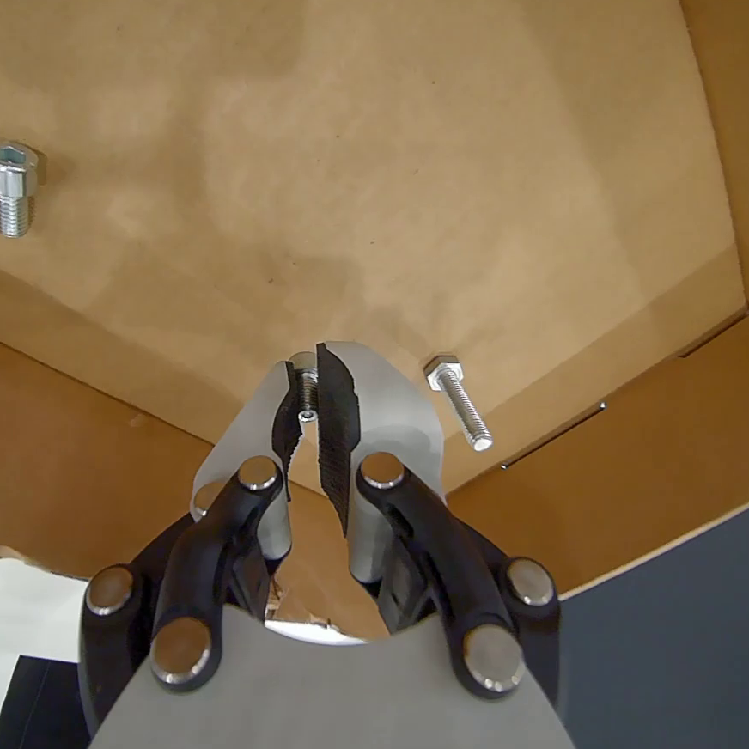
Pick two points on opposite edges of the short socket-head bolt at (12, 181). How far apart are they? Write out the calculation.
True span: about 2.3 cm
Endpoints: (12, 141), (12, 237)
Span in pixels = 237 - 141 = 96 px
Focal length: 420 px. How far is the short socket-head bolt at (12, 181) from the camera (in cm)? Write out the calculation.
Depth = focal length * true span / span in pixels = 420 * 2.3 / 96 = 10.1 cm
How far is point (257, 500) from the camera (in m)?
0.083
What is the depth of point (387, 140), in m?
0.108
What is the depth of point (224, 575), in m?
0.070
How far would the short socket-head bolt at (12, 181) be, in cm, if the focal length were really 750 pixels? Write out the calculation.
Depth = focal length * true span / span in pixels = 750 * 2.3 / 96 = 18.0 cm
